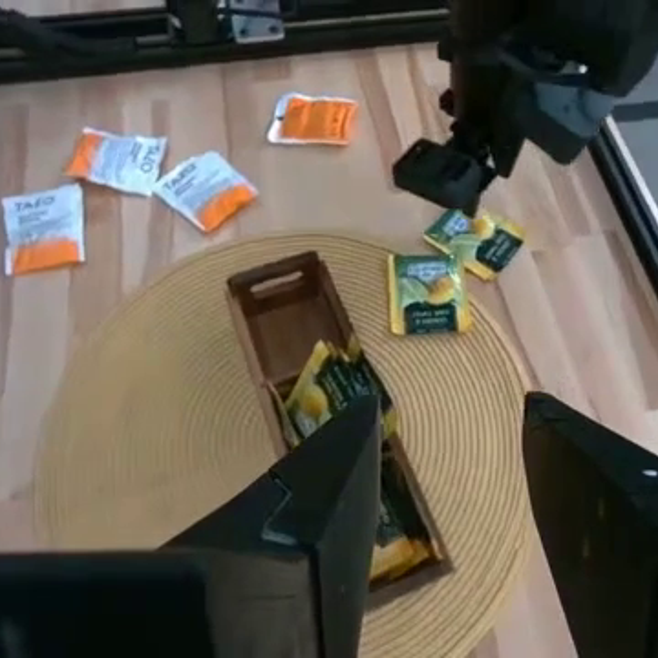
**Question:** Distance, please: fingertips to the wooden tray at (286, 304). Roughly is fine. Say it as you would aloud.
**Answer:** Thirty-eight centimetres.

**Question:** How much does the wrist need to advance for the fingertips to be even with the yellow tea packet at (428, 291)? Roughly is fine. Say it as you would aloud.
**Answer:** Thirty-eight centimetres.

